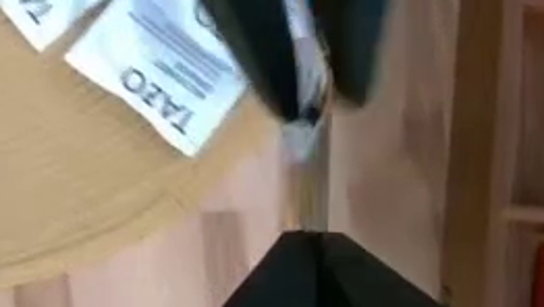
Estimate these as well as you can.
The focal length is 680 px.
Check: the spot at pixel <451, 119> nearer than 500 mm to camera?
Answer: Yes.
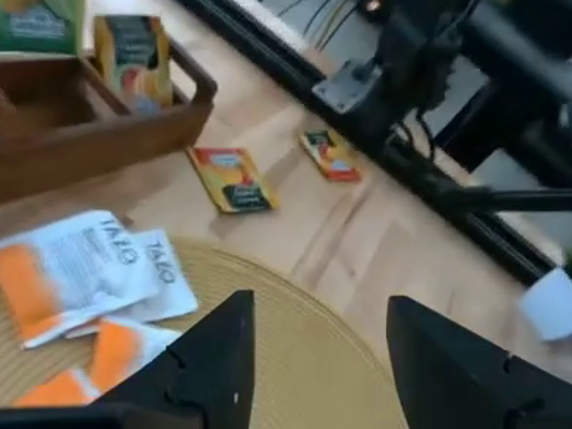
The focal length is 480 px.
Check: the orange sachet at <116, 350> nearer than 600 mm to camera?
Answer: Yes.
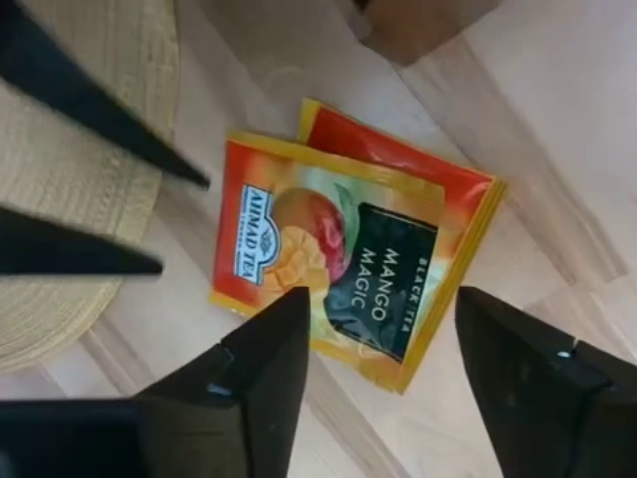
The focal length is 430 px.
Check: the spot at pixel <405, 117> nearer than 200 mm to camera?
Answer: Yes.
